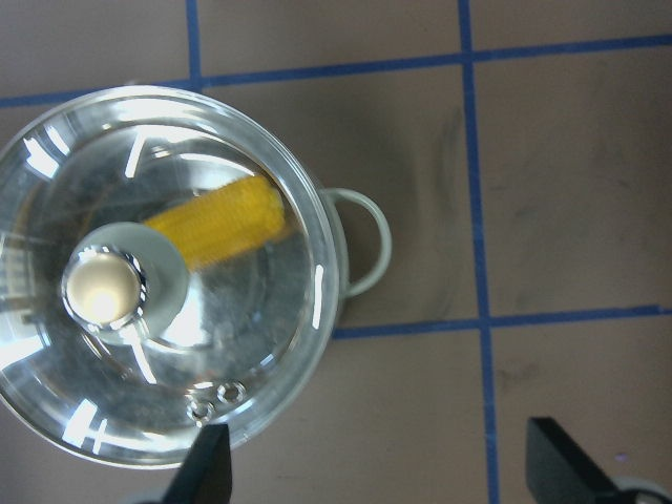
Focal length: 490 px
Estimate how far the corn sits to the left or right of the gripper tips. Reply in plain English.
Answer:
Lining my fingers up with the corn takes a sideways move of 0.094 meters to the left.
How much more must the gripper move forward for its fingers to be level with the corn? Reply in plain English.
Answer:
Only counting the approach direction, the corn is forward of the fingertip plane by 0.188 meters.
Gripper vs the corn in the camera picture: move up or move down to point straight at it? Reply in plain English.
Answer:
The gripper, to aim squarely at the corn, must move in the image up.
